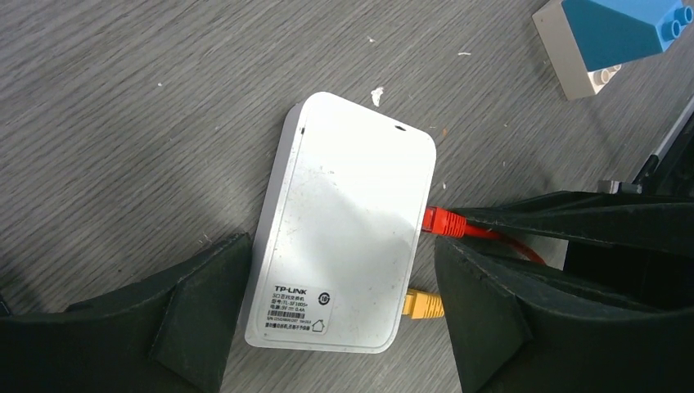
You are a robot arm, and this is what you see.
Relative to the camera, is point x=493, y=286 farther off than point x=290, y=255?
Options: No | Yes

No

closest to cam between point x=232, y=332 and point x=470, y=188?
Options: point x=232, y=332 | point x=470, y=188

point x=232, y=332

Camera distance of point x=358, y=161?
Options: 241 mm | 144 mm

144 mm

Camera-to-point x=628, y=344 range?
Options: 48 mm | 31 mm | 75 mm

48 mm

